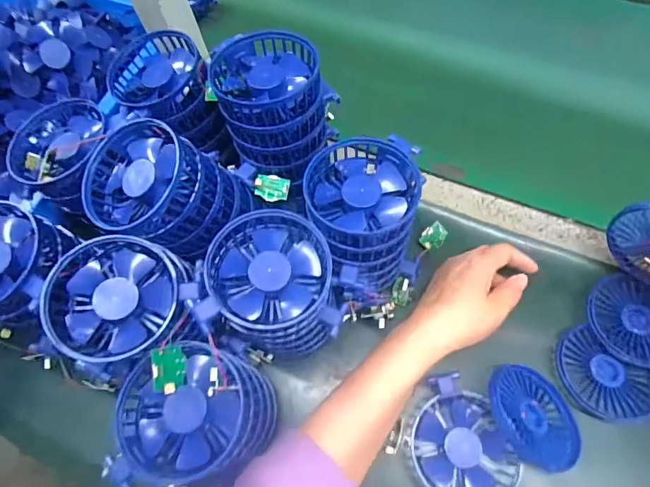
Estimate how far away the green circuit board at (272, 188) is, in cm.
38.9
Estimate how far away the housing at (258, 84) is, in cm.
36.0
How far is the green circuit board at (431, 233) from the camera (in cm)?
45.3
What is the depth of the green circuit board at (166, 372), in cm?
29.8
